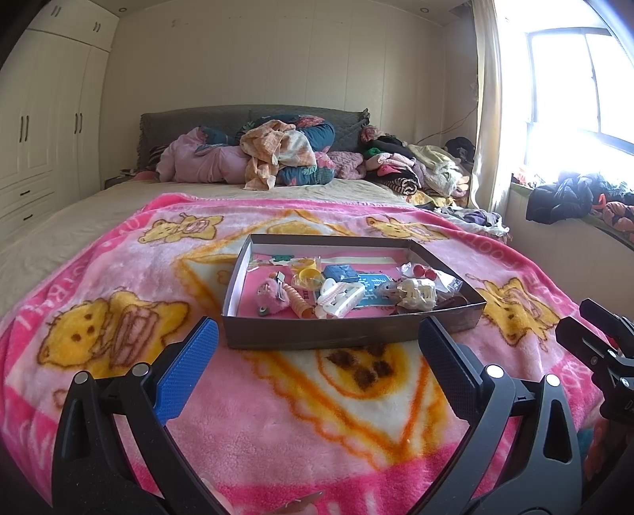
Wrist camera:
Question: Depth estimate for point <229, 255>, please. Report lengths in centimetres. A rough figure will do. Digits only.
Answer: 41

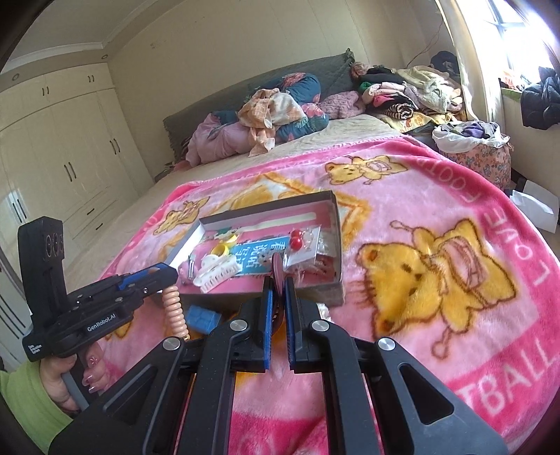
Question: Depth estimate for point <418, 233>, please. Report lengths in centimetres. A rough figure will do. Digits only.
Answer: 27

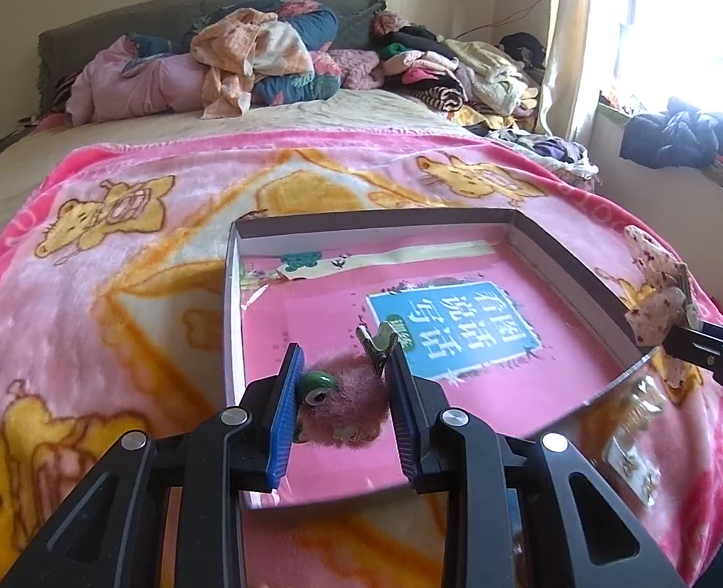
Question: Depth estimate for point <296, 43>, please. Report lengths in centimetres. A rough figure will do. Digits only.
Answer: 88

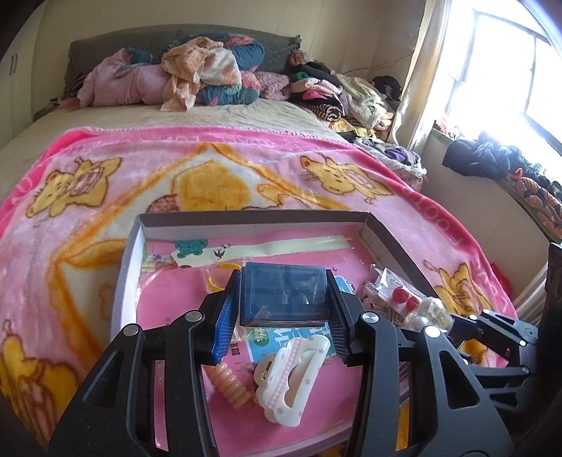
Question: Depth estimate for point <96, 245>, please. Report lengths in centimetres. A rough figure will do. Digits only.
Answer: 18

